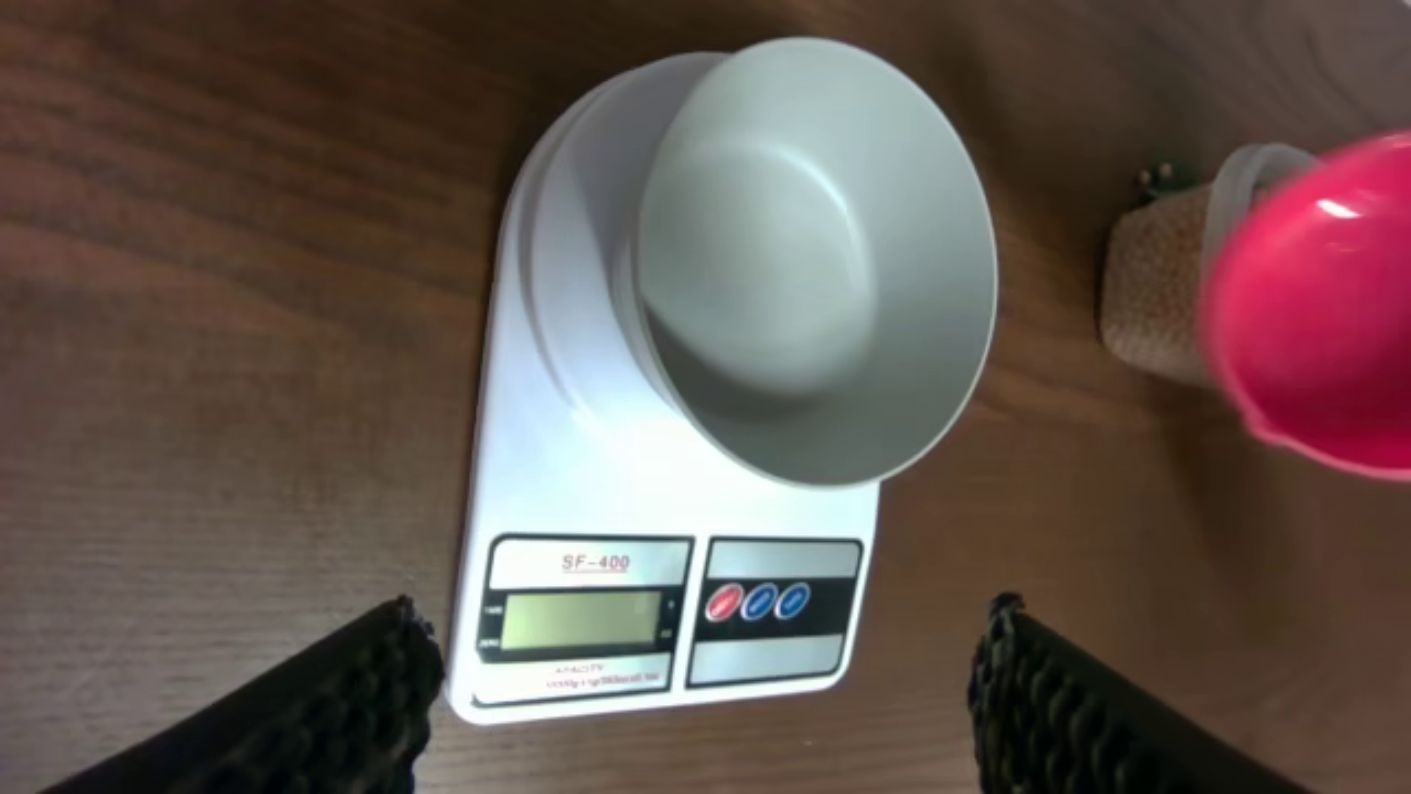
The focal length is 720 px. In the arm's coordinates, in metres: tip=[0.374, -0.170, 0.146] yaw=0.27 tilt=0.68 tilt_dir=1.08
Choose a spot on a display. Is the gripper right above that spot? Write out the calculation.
Display: at (552, 618)
Where the gripper would land: (487, 517)
Gap right in the picture ≈ 0.021 m
Gap up in the picture ≈ -0.034 m
Picture right, in the arm's axes = (cos(yaw), sin(yaw)) = (cos(0.27), sin(0.27)) = (0.964, 0.267)
Picture up, in the arm's axes = (-sin(yaw), cos(yaw)) = (-0.267, 0.964)
Move = gap right × picture right + gap up × picture up = 0.021 × (0.964, 0.267) + (-0.034) × (-0.267, 0.964) = (0.029, -0.027) m
Target = tip + move = (0.374, -0.170) + (0.029, -0.027) = (0.403, -0.197) m
Distance to move = √(0.029² + (-0.027)²) = 0.040 m
Lined up (within 0.02 m)? 0.040 ≥ 0.02, so no
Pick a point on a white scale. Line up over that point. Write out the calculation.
White scale: at (664, 572)
Where the gripper would land: (487, 517)
Gap right in the picture ≈ 0.058 m
Gap up in the picture ≈ -0.022 m
Picture right, in the arm's axes = (cos(yaw), sin(yaw)) = (cos(0.27), sin(0.27)) = (0.964, 0.267)
Picture up, in the arm's axes = (-sin(yaw), cos(yaw)) = (-0.267, 0.964)
Move = gap right × picture right + gap up × picture up = 0.058 × (0.964, 0.267) + (-0.022) × (-0.267, 0.964) = (0.062, -0.006) m
Target = tip + move = (0.374, -0.170) + (0.062, -0.006) = (0.436, -0.176) m
Distance to move = √(0.062² + (-0.006)²) = 0.062 m
Lined up before moving (within 0.02 m)? 0.062 ≥ 0.02, so no
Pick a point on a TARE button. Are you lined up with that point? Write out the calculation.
TARE button: at (761, 596)
Where the gripper would land: (487, 517)
Gap right in the picture ≈ 0.097 m
Gap up in the picture ≈ -0.035 m
Picture right, in the arm's axes = (cos(yaw), sin(yaw)) = (cos(0.27), sin(0.27)) = (0.964, 0.267)
Picture up, in the arm's axes = (-sin(yaw), cos(yaw)) = (-0.267, 0.964)
Move = gap right × picture right + gap up × picture up = 0.097 × (0.964, 0.267) + (-0.035) × (-0.267, 0.964) = (0.103, -0.008) m
Target = tip + move = (0.374, -0.170) + (0.103, -0.008) = (0.477, -0.178) m
Distance to move = √(0.103² + (-0.008)²) = 0.103 m
Lined up (within 0.02 m)? 0.103 ≥ 0.02, so no
